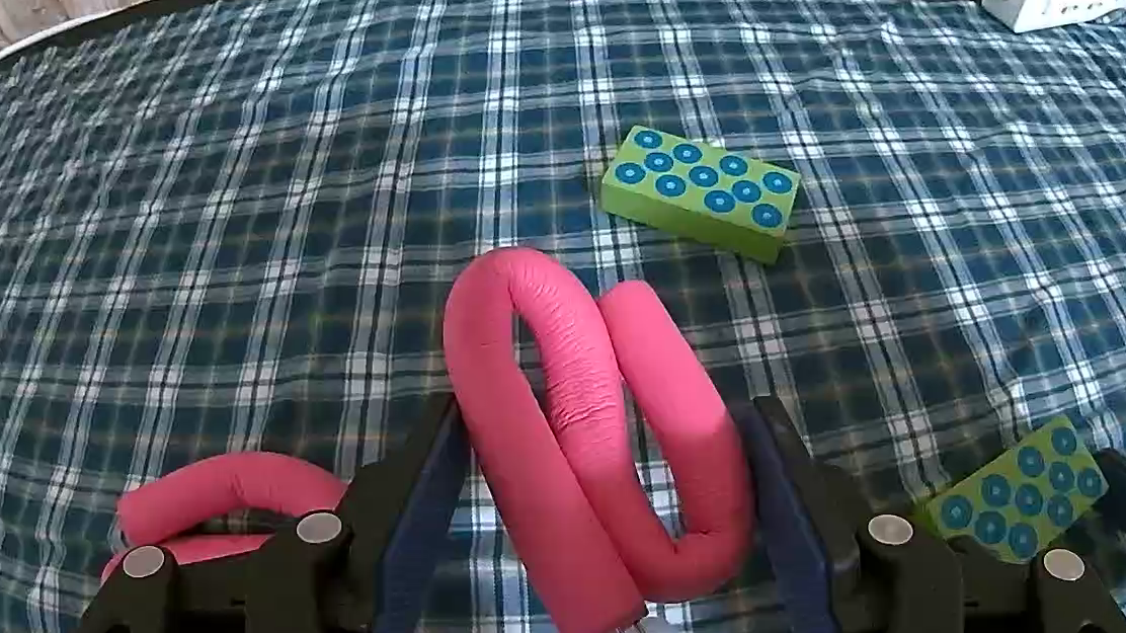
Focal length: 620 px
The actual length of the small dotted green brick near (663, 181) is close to 59 mm.
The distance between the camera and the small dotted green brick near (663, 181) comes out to 195 mm.
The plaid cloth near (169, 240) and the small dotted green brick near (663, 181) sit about 187 mm from each other.
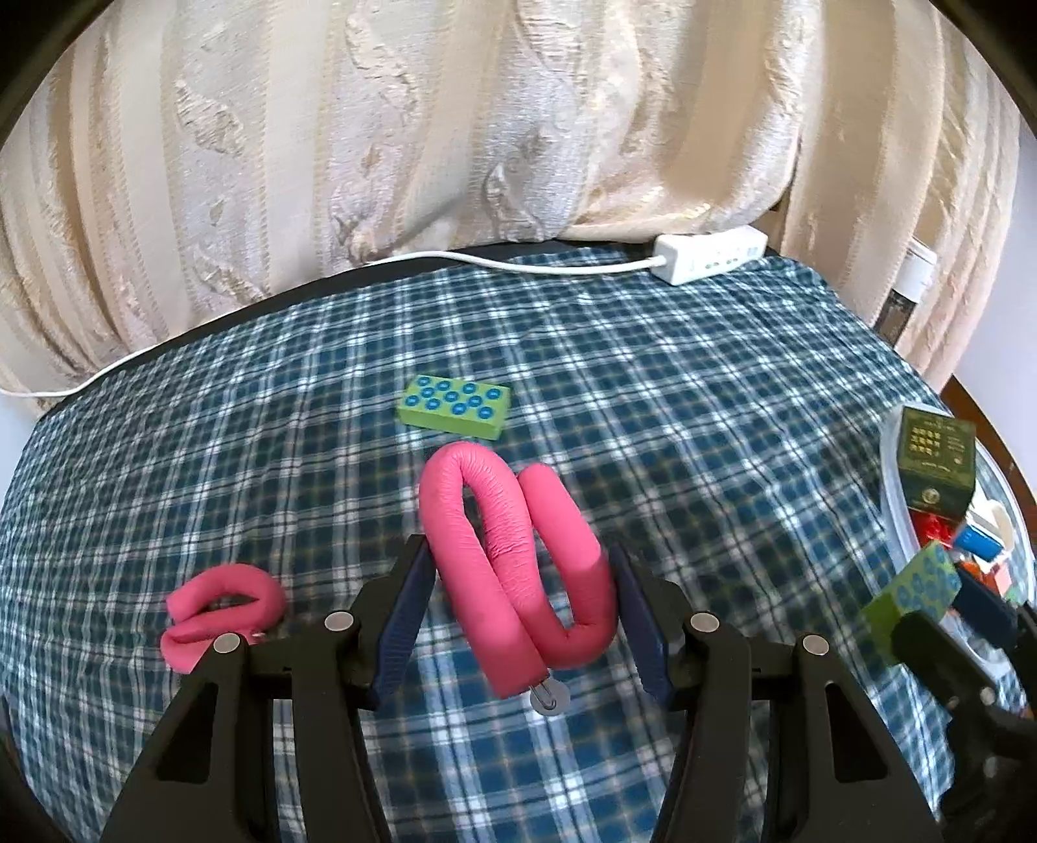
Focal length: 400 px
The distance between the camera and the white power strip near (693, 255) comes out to 330 mm.
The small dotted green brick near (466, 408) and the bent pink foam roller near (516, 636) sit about 146 mm from each other.
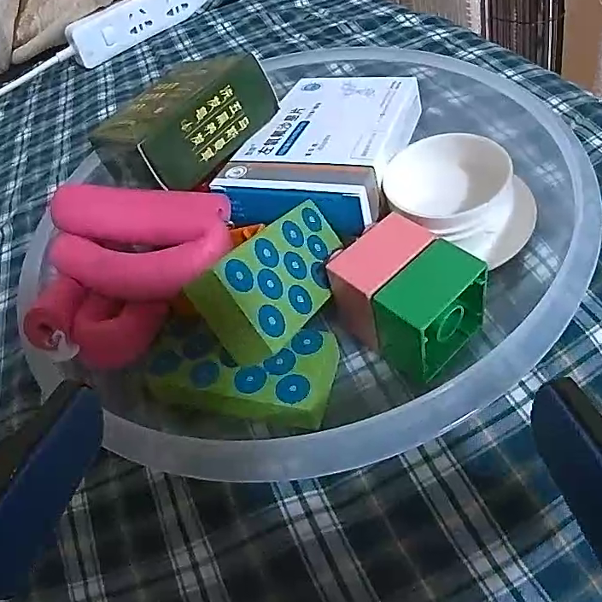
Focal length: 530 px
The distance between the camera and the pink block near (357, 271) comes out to 156 mm.
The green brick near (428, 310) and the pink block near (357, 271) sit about 25 mm from each other.
